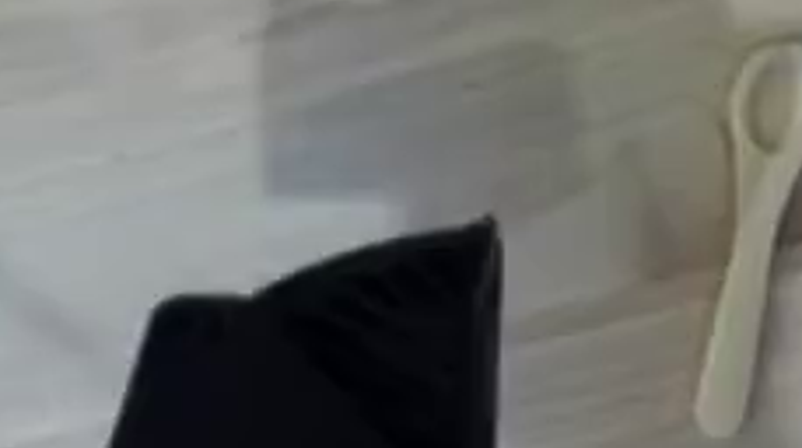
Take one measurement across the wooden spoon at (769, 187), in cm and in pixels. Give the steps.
Actual size: about 10.7 cm
Endpoints: (745, 422), (786, 36)
Apparent size = sqrt((786 - 745)^2 + (422 - 36)^2) = 388 px
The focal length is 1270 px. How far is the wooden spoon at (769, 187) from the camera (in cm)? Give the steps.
Distance from the camera = focal length * actual size / apparent size = 1270 * 10.7 / 388 = 35.0 cm
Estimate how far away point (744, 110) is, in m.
0.336
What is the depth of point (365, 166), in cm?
33.4
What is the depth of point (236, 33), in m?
0.324
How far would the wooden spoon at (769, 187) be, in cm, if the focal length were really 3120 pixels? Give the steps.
Distance from the camera = focal length * actual size / apparent size = 3120 * 10.7 / 388 = 86.0 cm
